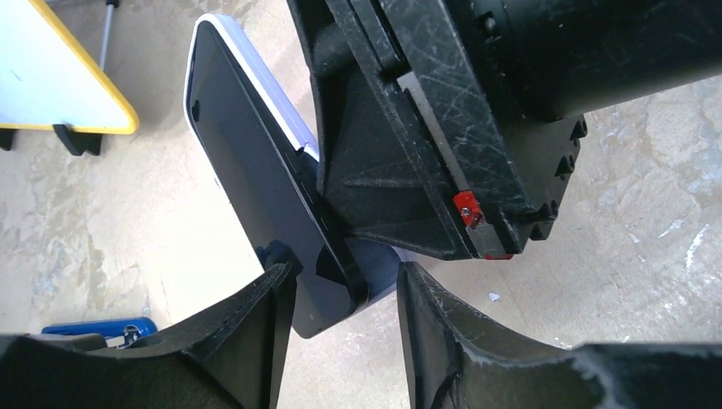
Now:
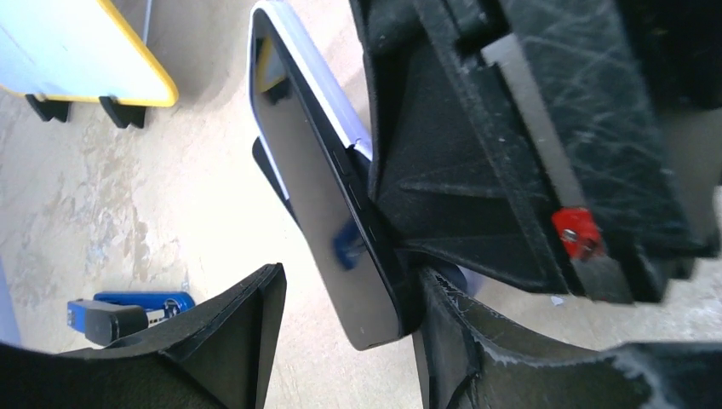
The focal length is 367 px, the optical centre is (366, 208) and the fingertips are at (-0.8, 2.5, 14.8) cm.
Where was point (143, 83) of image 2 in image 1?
[101, 110]
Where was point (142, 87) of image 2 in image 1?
[100, 114]
